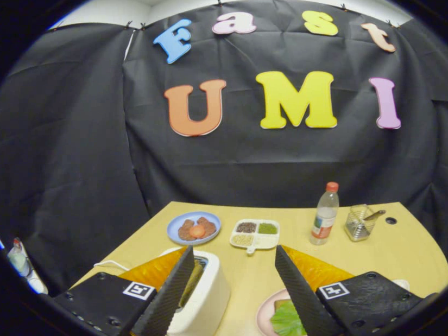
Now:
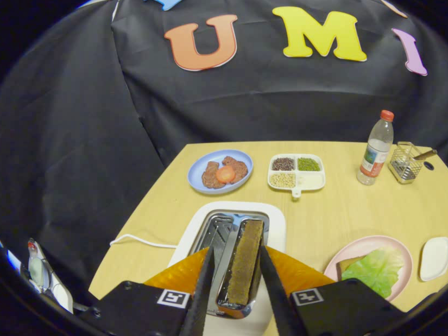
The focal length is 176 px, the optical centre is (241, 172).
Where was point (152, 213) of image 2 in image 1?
[133, 251]
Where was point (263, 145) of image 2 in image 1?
[233, 210]
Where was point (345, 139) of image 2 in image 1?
[310, 204]
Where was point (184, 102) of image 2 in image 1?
[173, 163]
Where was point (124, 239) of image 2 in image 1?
[107, 264]
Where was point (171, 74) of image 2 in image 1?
[166, 134]
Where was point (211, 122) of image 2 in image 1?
[194, 186]
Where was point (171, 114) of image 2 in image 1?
[161, 171]
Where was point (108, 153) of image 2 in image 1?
[103, 193]
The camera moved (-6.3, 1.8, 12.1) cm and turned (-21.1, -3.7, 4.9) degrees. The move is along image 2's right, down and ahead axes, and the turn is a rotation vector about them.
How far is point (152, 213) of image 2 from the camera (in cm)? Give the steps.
In image 1: (133, 251)
Lens distortion: too large to triangulate
Depth ≈ 44.5 cm
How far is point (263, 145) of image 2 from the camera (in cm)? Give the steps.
In image 1: (233, 210)
Lens distortion: too large to triangulate
Depth ≈ 66.3 cm
